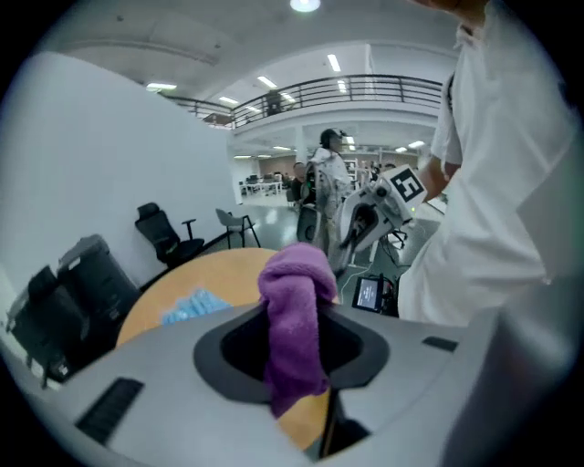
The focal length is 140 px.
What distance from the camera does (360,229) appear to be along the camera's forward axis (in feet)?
0.749

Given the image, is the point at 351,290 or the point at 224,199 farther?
the point at 224,199

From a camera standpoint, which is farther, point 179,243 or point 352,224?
point 179,243

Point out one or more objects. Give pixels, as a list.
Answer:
- cloth (297, 319)

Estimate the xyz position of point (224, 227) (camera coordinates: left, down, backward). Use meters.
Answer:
(1.436, -0.106, -2.823)

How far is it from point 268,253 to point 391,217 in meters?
0.693

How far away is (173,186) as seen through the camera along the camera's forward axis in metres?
1.708

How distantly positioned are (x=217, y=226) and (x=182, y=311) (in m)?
2.550

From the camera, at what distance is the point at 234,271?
0.679m

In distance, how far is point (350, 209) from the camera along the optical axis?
0.724ft

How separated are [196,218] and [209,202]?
0.414 meters

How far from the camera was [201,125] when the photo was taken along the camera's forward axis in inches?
73.36

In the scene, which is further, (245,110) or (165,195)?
(245,110)

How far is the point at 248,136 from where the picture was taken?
3.639 meters

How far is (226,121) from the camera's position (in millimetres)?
3579

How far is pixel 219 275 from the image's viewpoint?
0.656m

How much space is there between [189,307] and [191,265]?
397 mm

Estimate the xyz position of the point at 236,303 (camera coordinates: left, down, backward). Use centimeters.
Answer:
(21.4, 28.6, -49.8)
